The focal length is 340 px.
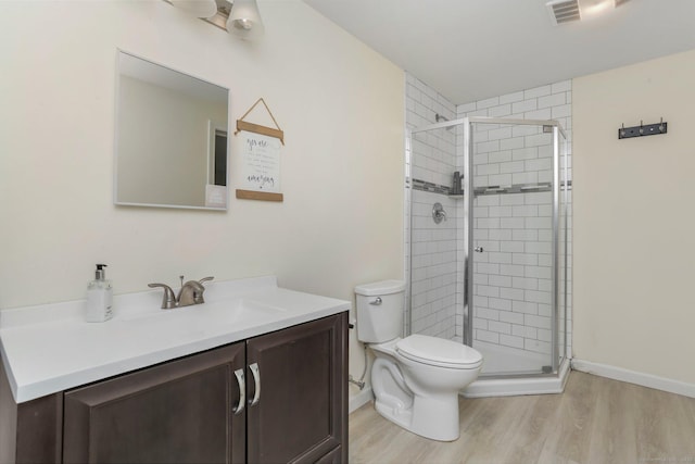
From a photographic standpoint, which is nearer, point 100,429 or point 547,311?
point 100,429

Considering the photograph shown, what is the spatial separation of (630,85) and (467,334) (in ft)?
7.47

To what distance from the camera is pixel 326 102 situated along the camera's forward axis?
2029 mm

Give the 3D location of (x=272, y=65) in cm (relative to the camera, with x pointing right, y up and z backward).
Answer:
(-39, 85, -173)

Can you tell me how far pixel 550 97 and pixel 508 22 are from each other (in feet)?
3.87

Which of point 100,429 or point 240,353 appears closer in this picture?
point 100,429

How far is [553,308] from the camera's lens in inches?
105

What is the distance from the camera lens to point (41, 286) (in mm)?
1078

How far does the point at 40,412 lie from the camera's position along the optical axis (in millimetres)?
672

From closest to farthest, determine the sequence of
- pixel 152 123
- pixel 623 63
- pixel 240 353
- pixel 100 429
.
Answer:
pixel 100 429 → pixel 240 353 → pixel 152 123 → pixel 623 63

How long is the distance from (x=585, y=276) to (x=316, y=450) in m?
2.63

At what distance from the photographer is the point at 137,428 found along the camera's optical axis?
793mm

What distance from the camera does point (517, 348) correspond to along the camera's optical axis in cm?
292

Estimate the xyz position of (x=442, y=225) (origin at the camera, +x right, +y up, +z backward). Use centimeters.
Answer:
(84, 6, -301)

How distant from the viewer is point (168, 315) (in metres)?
1.24

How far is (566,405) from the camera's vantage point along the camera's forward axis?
2.22 m

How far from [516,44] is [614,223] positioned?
5.15ft

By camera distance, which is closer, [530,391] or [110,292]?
[110,292]

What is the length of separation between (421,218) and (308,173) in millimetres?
1263

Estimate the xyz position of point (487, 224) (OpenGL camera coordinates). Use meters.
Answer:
(1.17, 0.06, -2.84)

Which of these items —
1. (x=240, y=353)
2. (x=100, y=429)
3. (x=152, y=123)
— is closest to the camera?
(x=100, y=429)

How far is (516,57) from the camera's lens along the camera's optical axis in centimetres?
249

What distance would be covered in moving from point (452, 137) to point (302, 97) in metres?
1.43
